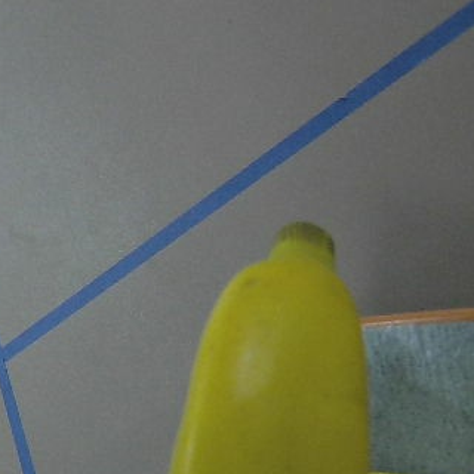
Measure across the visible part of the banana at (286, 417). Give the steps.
True size ≈ 3.2 cm
Edge pixels: (184, 409), (367, 425)
Apparent size = √((367 - 184)² + (425 - 409)²) = 184 px
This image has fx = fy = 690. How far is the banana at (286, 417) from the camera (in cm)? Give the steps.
Distance from the camera = focal length × true size / apparent size = 690 × 3.2 / 184 = 12.0 cm
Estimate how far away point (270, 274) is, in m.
0.137
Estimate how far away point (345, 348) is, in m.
0.124
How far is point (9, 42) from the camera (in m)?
0.482
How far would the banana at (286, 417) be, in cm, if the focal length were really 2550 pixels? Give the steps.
Distance from the camera = focal length × true size / apparent size = 2550 × 3.2 / 184 = 44.3 cm
